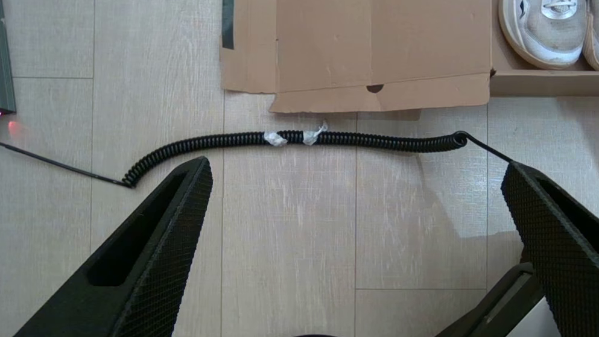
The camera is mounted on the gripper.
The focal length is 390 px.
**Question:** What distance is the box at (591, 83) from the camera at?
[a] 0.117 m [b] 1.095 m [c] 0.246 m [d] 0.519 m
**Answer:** d

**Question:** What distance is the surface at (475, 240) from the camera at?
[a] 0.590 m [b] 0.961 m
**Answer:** a

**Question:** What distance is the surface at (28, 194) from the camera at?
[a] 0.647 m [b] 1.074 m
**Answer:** a

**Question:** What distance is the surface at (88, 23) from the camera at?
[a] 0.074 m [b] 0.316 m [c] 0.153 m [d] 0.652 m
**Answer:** d

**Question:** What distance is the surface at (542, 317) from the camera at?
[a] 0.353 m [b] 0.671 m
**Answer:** a

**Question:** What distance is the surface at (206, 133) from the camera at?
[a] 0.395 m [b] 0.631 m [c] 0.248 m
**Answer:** b

